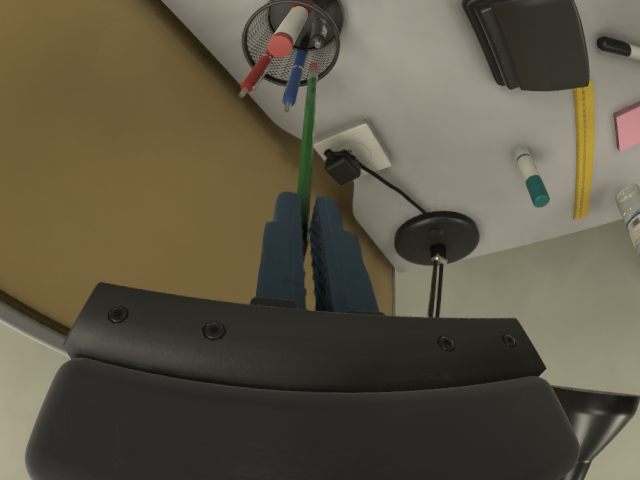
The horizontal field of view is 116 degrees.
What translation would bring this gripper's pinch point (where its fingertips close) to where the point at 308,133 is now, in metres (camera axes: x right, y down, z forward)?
(0.000, -0.051, 0.032)

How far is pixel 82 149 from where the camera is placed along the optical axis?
0.191 m

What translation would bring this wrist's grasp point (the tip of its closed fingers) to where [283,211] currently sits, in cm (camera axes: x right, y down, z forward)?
(-0.8, 0.2, -2.4)

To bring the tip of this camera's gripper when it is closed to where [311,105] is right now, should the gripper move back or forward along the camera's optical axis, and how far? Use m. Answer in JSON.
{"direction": "forward", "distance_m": 0.046}

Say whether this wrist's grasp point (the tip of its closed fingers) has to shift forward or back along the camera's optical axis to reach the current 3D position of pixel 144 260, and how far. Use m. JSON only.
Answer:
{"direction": "forward", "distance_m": 0.075}

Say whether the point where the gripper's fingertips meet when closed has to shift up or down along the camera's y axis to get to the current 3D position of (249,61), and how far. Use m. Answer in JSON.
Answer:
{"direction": "up", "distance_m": 0.140}

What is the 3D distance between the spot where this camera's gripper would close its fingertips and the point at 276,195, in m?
0.260

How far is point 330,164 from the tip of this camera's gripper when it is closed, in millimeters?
254

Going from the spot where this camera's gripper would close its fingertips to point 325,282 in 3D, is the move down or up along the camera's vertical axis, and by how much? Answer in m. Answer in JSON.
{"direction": "down", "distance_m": 0.027}

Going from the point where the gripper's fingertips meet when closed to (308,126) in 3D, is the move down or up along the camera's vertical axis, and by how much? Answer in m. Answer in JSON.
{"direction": "up", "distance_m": 0.057}

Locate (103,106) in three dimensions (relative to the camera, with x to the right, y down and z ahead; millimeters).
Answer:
(-185, -114, 210)

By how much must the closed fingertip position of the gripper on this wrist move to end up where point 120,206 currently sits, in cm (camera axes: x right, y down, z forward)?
(-15.1, -1.3, 6.4)

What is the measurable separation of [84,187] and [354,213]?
0.434 m

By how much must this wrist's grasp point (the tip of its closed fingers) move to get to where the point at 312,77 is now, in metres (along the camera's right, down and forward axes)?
(0.002, -0.107, 0.062)

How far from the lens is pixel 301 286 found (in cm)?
9.3

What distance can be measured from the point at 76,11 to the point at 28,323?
0.277 m

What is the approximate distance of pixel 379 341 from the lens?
63 millimetres

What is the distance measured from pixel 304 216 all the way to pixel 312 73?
0.128 m

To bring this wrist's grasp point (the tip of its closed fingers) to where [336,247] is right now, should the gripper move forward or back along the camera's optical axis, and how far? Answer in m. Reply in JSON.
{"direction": "back", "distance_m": 0.040}

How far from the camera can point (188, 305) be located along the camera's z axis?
6.1 centimetres
